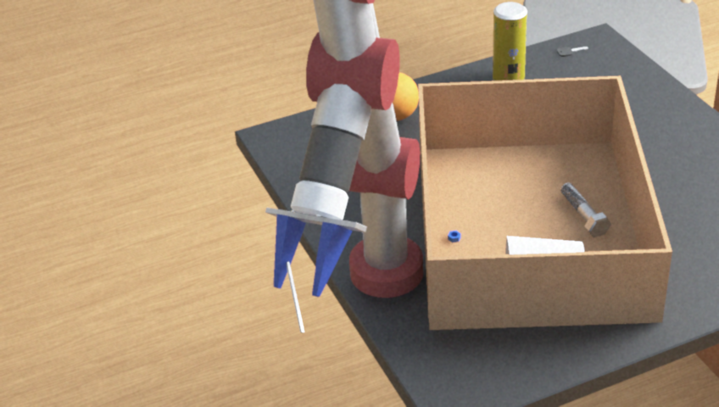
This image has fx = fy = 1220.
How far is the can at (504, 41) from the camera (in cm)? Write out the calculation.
Actual size: about 5.0 cm
Opposite edges: (493, 41), (525, 42)
Apparent size = sqrt((525 - 493)^2 + (42 - 41)^2) = 32 px
Distance = focal length * actual size / apparent size = 1220 * 5.0 / 32 = 190.6 cm
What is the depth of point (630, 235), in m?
1.707
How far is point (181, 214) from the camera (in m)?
3.278
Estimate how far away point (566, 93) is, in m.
1.825
